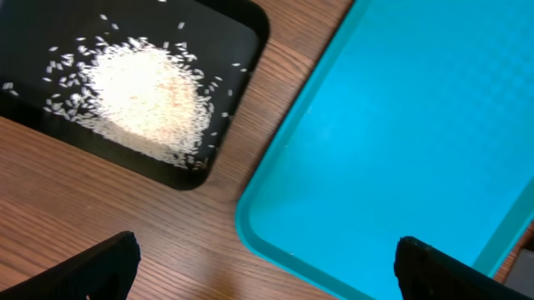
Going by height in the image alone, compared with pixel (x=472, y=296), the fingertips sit higher.
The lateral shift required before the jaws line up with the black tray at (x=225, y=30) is 4.3 cm left.
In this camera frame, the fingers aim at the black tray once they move up.
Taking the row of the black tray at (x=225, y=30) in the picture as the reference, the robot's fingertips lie below it.
